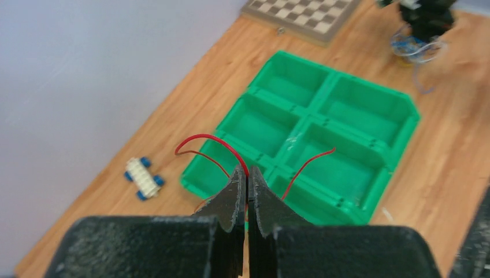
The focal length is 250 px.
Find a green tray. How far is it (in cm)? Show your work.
Position in the image: (308, 109)
Endpoints: (239, 98), (391, 175)
Apparent size = sqrt((391 - 239)**2 + (175 - 98)**2) = 170 px
True size ~ 34.6 cm
Distance = focal length * true size / apparent size = 250 * 34.6 / 170 = 50.9 cm
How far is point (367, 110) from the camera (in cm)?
53.7
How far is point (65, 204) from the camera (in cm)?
59.2
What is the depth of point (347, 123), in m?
0.540
